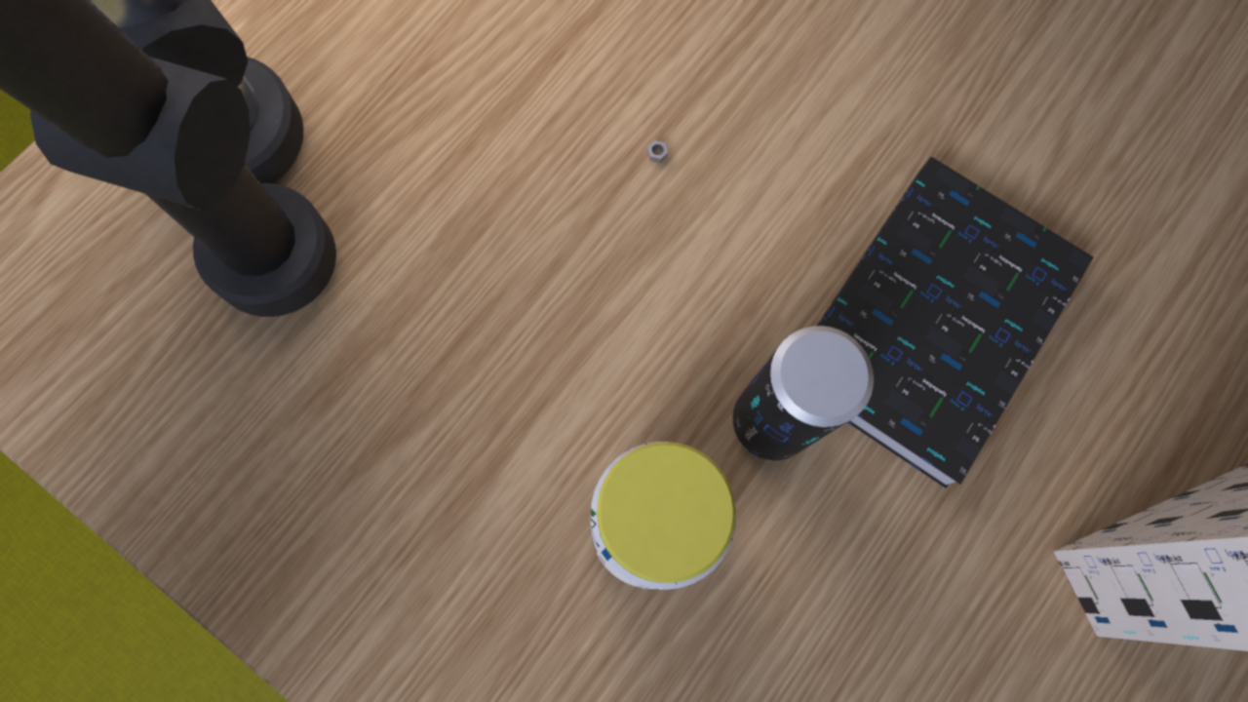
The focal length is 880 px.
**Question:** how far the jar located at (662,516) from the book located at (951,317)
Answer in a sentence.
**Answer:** The direct distance between the jar located at (662,516) and the book located at (951,317) works out to 0.257 metres.

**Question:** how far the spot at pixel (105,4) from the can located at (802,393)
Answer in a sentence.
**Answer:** The direct distance between the spot at pixel (105,4) and the can located at (802,393) works out to 0.400 metres.

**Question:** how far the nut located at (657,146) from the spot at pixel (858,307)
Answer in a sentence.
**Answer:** The direct distance between the nut located at (657,146) and the spot at pixel (858,307) works out to 0.180 metres.

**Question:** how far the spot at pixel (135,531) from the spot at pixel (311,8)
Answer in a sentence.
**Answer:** The direct distance between the spot at pixel (135,531) and the spot at pixel (311,8) works out to 0.382 metres.

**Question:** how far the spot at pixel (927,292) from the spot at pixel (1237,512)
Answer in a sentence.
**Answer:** The direct distance between the spot at pixel (927,292) and the spot at pixel (1237,512) works out to 0.210 metres.

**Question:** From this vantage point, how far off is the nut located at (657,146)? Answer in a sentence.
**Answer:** Measured from the camera, the nut located at (657,146) is 0.623 metres away.

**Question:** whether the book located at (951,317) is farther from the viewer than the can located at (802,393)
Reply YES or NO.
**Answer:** YES

